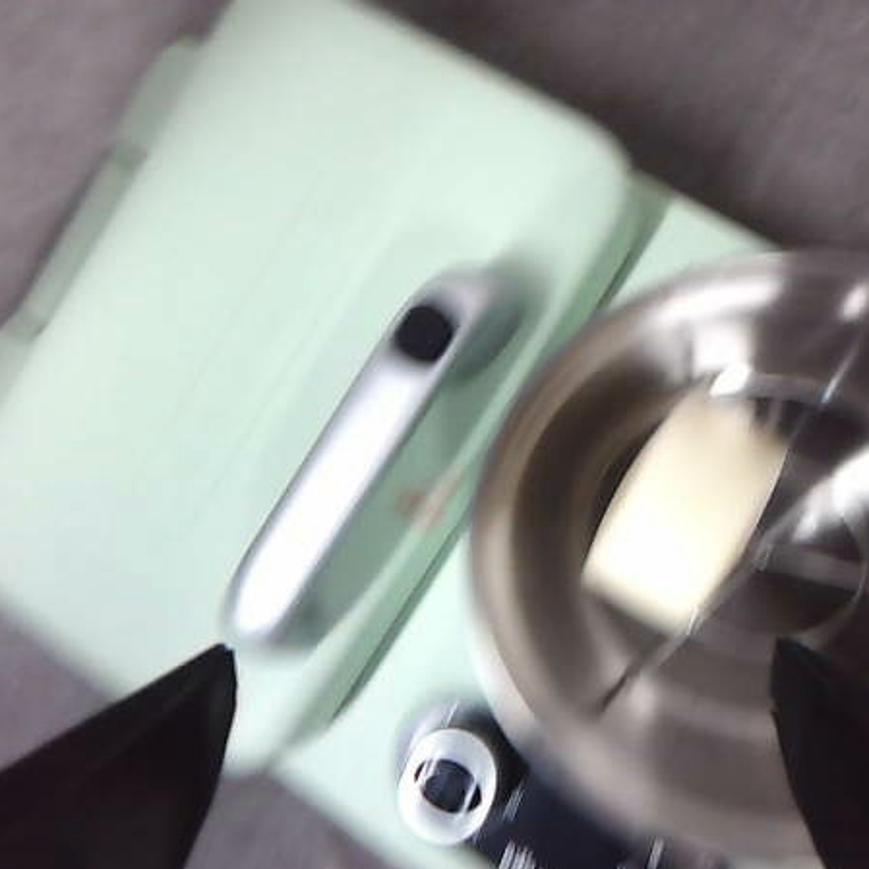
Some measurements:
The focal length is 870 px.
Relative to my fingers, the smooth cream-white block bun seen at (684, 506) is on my right.
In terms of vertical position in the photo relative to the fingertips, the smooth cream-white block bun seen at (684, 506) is further up.
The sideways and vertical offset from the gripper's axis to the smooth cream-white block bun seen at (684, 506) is 4.7 centimetres right and 2.2 centimetres down.
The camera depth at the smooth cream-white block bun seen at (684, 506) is 23.1 centimetres.
